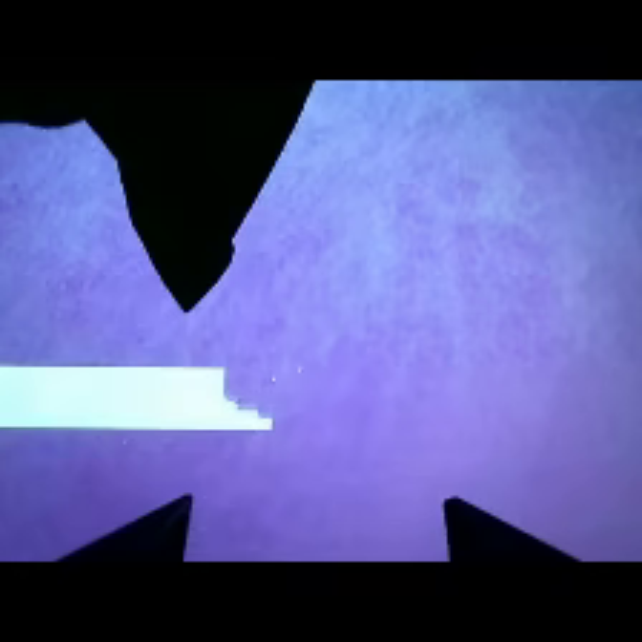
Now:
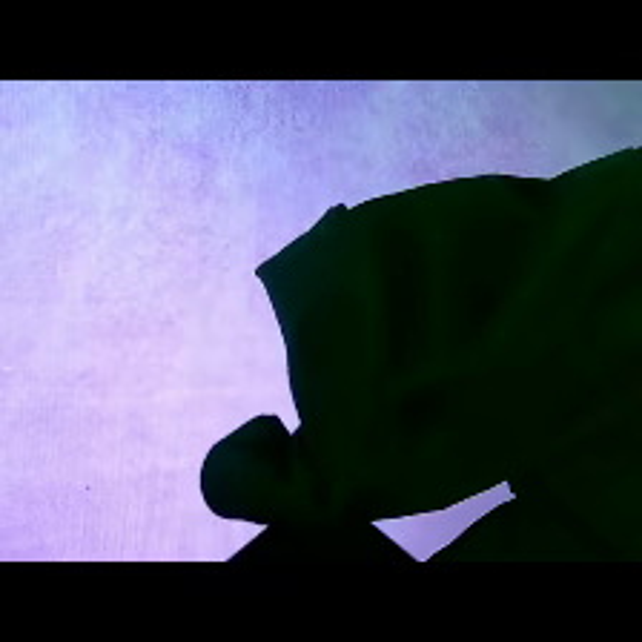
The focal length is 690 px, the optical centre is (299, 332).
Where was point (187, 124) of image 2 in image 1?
[336, 187]
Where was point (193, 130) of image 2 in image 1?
[342, 192]
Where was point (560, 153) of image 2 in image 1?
out of view
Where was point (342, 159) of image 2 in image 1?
[504, 205]
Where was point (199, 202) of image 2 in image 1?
[348, 263]
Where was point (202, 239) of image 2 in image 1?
[351, 298]
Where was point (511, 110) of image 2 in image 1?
out of view
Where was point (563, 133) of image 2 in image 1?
out of view
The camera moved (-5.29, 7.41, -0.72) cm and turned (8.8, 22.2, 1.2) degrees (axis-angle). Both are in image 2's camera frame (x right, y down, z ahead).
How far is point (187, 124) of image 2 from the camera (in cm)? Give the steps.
Match in image 1: (336, 187)
Lens distortion: small
Corrected for the turn = (336, 187) rotated by (-8.8, -22.2, -1.2) degrees = (59, 293)
Parallax in y = 293 - 124 = 169 px
Pixels from centre = 293 - 332 = -39 px
Depth = (focal length · move down - pixels from centre · move ahead) / parallax = (690 · 7.41 - (-39) · (-0.72)) / 169 = (5112.9 - 28.08) / 169 = 5084.82 / 169 = 30.1 cm
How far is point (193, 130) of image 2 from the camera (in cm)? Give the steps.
Match in image 1: (342, 192)
Lens distortion: small
Corrected for the turn = (342, 192) rotated by (-8.8, -22.2, -1.2) degrees = (66, 299)
Parallax in y = 299 - 130 = 169 px
Pixels from centre = 299 - 332 = -33 px
Depth = (focal length · move down - pixels from centre · move ahead) / parallax = (690 · 7.41 - (-33) · (-0.72)) / 169 = (5112.9 - 23.76) / 169 = 5089.14 / 169 = 30.1 cm
